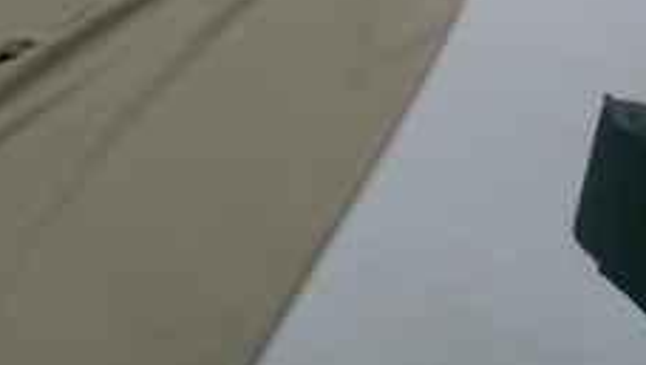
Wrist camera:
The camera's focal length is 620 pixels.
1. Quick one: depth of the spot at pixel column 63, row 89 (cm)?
26.7 cm
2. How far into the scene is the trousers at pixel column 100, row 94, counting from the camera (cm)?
26.8 cm
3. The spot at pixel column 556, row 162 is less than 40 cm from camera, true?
yes
